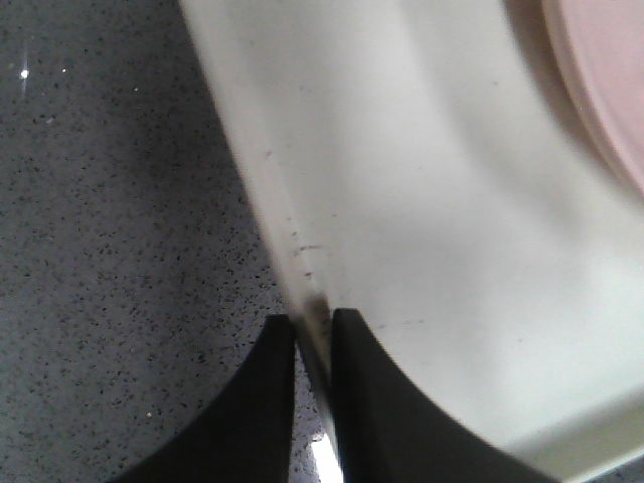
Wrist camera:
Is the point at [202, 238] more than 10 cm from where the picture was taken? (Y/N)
Y.

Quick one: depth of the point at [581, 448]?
13.8 cm.

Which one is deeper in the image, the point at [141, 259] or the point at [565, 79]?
The point at [141, 259].

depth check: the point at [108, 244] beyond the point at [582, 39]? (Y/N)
Y.

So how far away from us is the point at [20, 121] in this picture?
28.5 cm.

